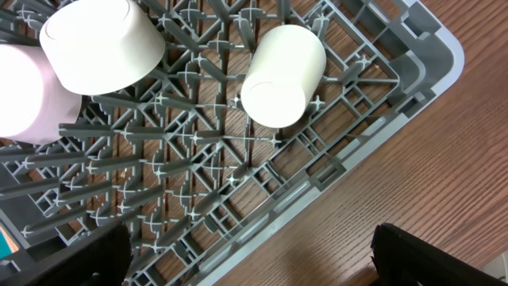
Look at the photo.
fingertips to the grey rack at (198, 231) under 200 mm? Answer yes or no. no
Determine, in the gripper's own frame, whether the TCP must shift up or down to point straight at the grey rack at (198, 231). down
